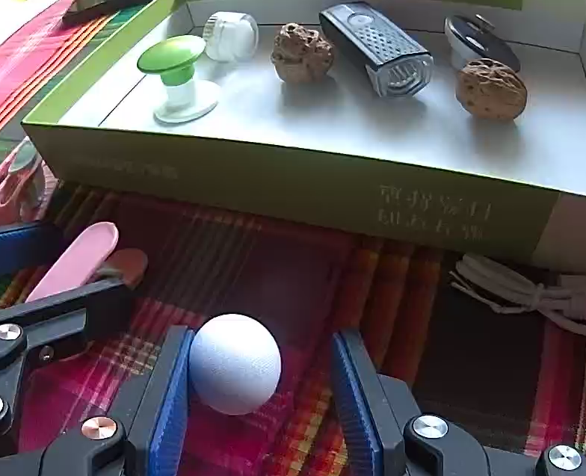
The depth gap between the spot at pixel column 560, row 404 and the farther spot at pixel column 196, row 137 is 32 millimetres.
The depth gap between the spot at pixel column 196, row 317 and the farther spot at pixel column 427, row 131 is 33 millimetres.
The depth gap between the spot at pixel column 484, row 453 and the farther spot at pixel column 28, row 398 is 61 millimetres.
From the viewpoint of this photo, the spot at pixel column 308, row 282 is 148 millimetres away.
The actual distance between the spot at pixel column 560, row 404 and the spot at pixel column 308, row 282 is close to 88 millimetres.
A string stretched from the spot at pixel column 28, row 398 to the spot at pixel column 427, row 131 would measure 184 millimetres.
